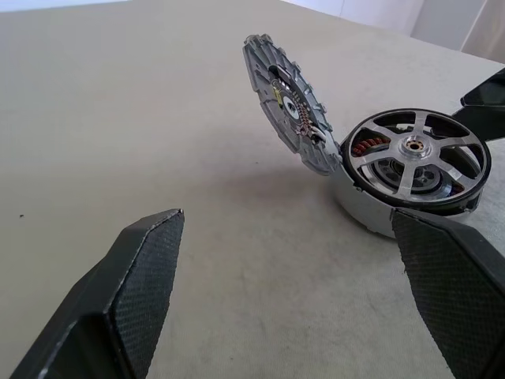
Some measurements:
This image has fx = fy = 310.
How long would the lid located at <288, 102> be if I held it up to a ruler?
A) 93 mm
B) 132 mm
A) 93 mm
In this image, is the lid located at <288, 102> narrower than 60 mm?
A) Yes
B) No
A) Yes
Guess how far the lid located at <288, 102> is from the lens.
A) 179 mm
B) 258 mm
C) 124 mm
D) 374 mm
A) 179 mm
